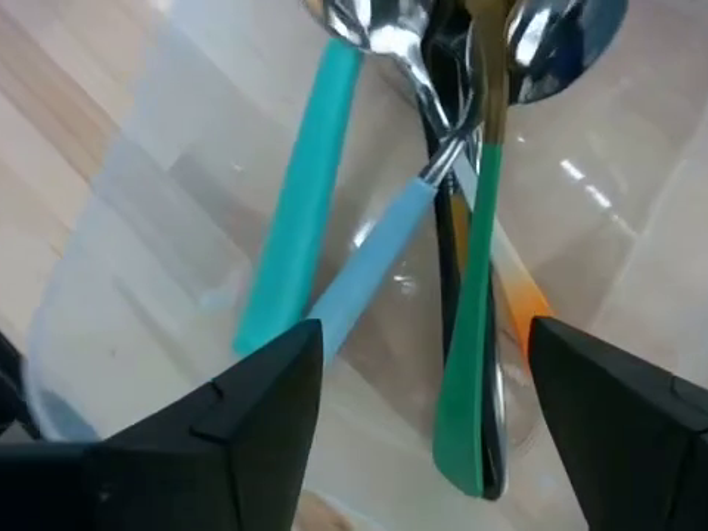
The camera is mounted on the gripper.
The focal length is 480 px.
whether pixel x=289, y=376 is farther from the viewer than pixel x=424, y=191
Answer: No
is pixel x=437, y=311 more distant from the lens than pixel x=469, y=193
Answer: Yes
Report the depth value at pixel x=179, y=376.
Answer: 0.192 m
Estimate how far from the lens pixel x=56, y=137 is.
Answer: 0.200 m
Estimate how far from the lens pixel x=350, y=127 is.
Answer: 0.175 m
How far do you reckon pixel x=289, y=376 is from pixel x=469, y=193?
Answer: 0.075 m
